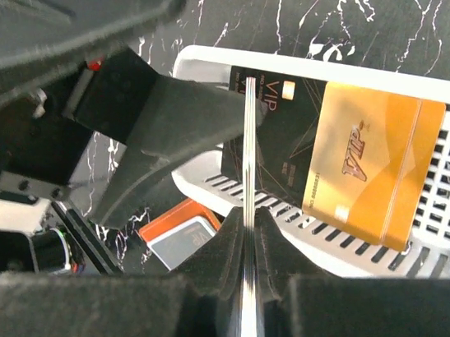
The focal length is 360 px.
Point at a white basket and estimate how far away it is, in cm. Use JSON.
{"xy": [344, 255], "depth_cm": 19.7}
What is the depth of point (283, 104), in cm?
23.5
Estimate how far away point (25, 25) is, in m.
0.11
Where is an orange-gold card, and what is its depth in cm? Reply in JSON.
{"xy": [378, 130], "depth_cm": 19.5}
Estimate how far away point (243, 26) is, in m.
0.26
